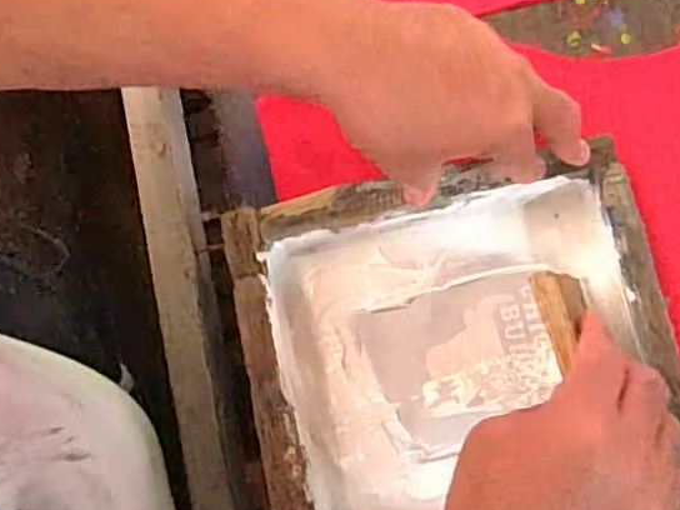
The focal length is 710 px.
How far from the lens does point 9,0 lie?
0.305 meters

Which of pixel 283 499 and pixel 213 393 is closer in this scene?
pixel 283 499

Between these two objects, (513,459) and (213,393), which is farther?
(213,393)

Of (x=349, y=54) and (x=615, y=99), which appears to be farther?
(x=615, y=99)

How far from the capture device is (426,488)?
45.2 centimetres

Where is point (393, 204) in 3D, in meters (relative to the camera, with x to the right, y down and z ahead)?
(0.035, -0.032, 0.454)

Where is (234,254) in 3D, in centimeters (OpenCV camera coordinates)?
(-6.5, 0.0, 46.0)

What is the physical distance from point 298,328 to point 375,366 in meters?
0.058

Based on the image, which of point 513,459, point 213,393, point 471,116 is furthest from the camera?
point 213,393

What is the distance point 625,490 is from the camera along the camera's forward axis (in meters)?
0.305

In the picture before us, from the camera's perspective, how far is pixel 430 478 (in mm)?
453

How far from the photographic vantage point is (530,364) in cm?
46.2

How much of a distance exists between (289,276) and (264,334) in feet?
0.191

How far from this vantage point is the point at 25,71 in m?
0.335

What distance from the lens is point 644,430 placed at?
1.043 feet

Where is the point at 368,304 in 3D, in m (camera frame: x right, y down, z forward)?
(0.020, 0.033, 0.479)

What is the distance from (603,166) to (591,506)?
22.6cm

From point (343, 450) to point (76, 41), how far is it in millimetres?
287

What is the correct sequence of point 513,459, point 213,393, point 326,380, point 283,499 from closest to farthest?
point 513,459, point 283,499, point 326,380, point 213,393

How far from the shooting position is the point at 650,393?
13.30 inches

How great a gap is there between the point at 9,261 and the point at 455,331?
33.5 centimetres

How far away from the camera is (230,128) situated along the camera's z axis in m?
0.524

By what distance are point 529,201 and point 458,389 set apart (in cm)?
13.8
